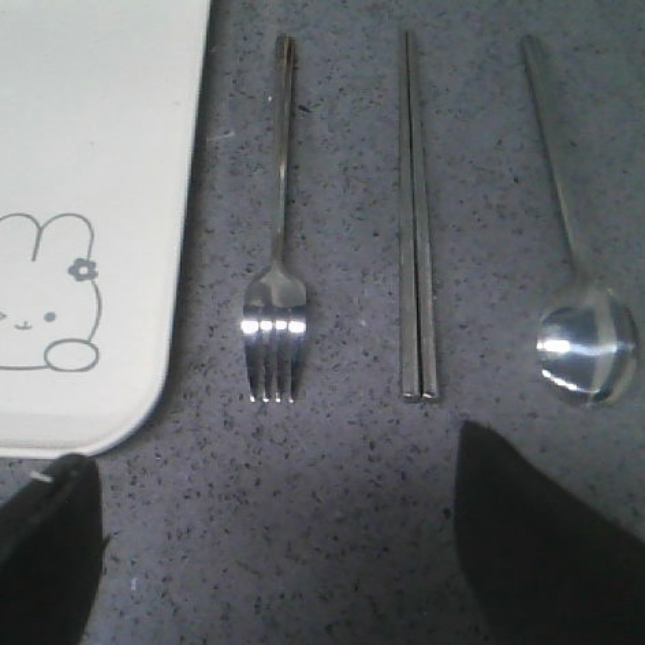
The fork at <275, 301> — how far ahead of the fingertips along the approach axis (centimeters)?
15.2 cm
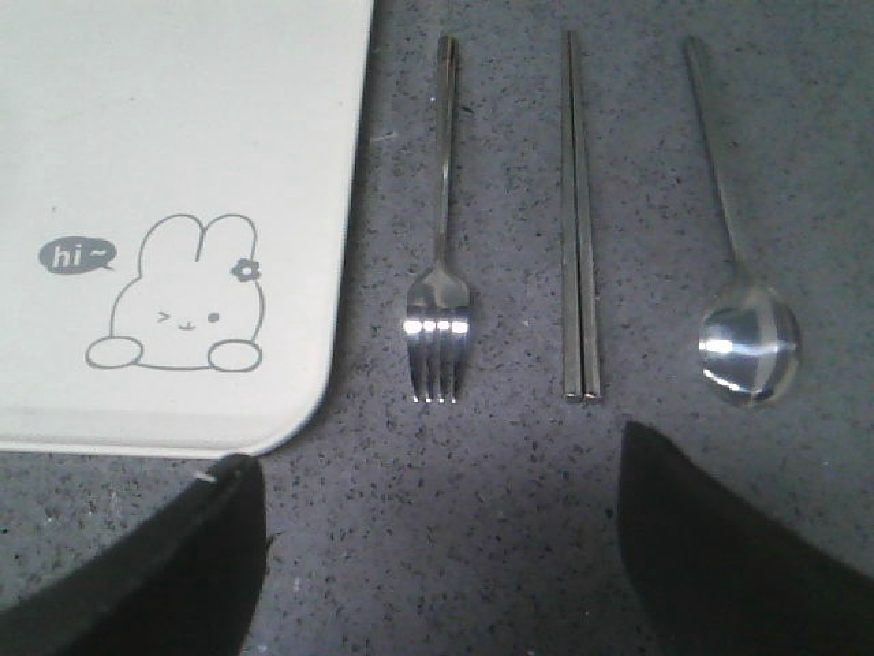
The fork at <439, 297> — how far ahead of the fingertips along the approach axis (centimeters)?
15.5 cm
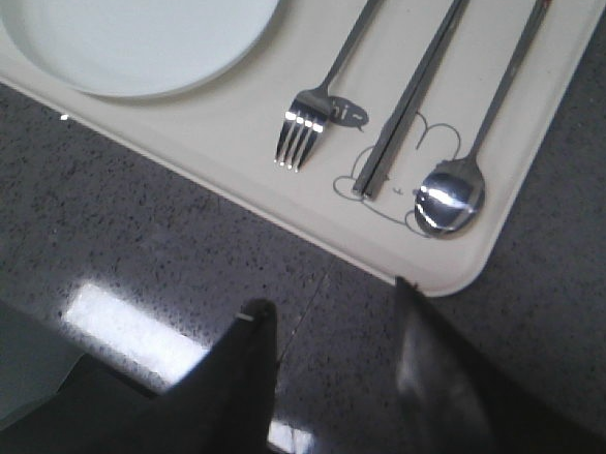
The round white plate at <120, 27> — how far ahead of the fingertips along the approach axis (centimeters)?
25.1 cm
